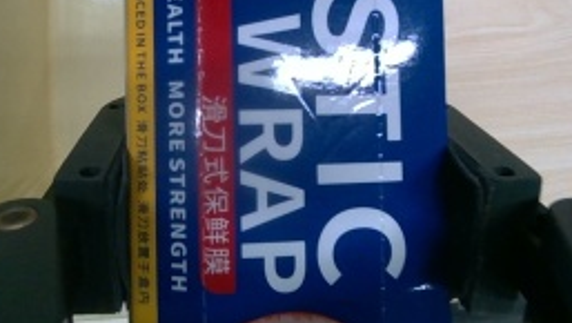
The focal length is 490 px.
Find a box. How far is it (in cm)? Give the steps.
Pixel: (288, 139)
Edge pixels: (127, 100), (443, 94)
Span in pixels = √((443 - 127)² + (100 - 94)²) = 316 px
Physical span ≈ 5.4 cm
Depth = focal length · physical span / span in pixels = 490 · 5.4 / 316 = 8.4 cm
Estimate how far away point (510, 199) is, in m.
0.073
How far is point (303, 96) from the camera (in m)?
0.081
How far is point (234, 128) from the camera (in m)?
0.079
